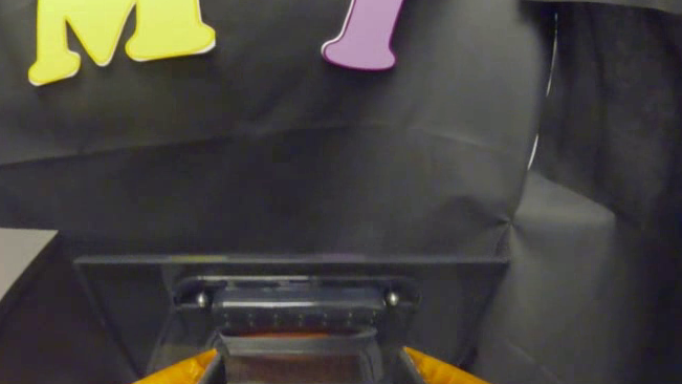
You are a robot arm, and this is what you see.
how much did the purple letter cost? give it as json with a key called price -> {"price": "can't tell from the photo"}
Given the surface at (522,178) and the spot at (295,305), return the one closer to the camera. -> The spot at (295,305).
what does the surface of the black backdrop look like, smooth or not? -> it's creased and wrinkled, with a few fold lines running across it.
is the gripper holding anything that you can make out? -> nothing i can clearly make out
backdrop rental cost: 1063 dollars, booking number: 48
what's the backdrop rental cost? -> 1063 dollars
